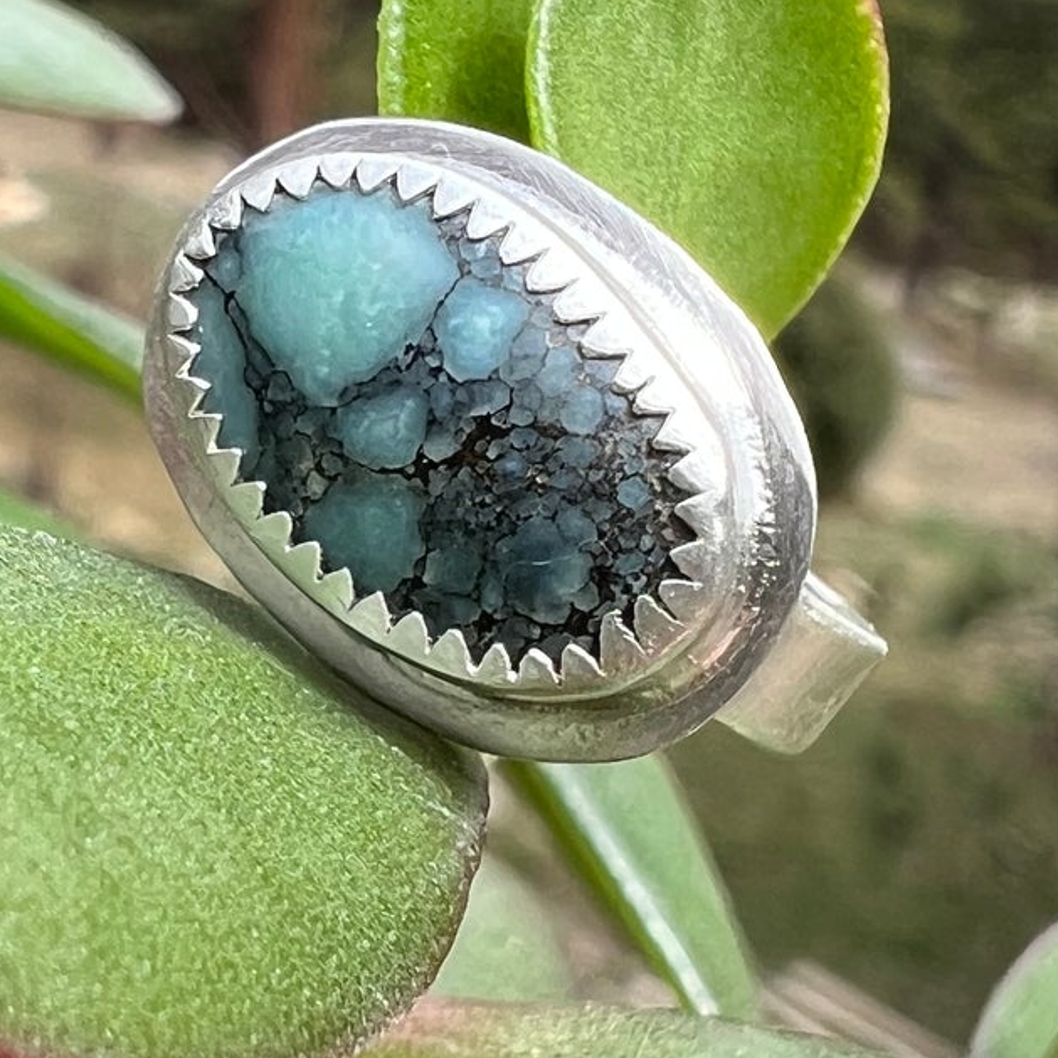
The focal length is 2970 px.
> How wide is the silver bezel setting at <660, 380>, for grasping purposes? A rough figure will do.
15mm.
> How wide does the hand have to open to take the variscite stone at <433, 423>? A rough figure will do.
9mm.
> How far does the silver ring lie from the point of view of this shot? A rough figure will do.
82mm.
